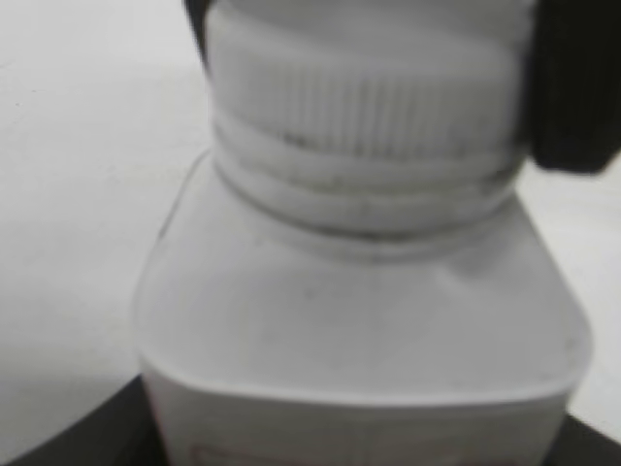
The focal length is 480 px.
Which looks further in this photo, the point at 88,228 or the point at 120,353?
the point at 88,228

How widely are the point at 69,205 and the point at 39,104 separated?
0.374 ft

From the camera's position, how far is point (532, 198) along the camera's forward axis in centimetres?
24.3

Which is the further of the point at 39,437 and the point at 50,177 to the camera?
the point at 50,177

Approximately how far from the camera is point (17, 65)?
13.45 inches

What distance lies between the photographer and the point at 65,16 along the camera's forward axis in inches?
16.78

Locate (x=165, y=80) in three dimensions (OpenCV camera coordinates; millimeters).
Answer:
(-102, -96, 336)

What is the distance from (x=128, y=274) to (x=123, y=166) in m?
0.081

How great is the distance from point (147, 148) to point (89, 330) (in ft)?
0.409

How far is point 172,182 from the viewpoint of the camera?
24.2 centimetres

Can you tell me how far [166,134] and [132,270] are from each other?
0.111 metres

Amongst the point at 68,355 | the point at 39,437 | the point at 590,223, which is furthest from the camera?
the point at 590,223

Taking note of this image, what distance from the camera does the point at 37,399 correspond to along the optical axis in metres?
0.149

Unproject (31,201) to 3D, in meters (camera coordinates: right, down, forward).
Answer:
(-0.130, -0.007, 0.225)

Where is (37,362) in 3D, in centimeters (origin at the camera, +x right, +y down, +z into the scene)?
(-9.0, 4.8, 15.9)

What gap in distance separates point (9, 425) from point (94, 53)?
30.1cm

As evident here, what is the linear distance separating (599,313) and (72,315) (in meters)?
0.198

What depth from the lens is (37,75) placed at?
1.091ft

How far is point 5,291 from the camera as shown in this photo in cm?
18.2

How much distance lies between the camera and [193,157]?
260 mm

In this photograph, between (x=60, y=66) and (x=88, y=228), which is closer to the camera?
(x=88, y=228)

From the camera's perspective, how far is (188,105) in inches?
12.13

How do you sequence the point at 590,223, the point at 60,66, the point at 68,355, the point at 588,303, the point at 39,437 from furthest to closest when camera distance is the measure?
the point at 60,66
the point at 590,223
the point at 588,303
the point at 68,355
the point at 39,437
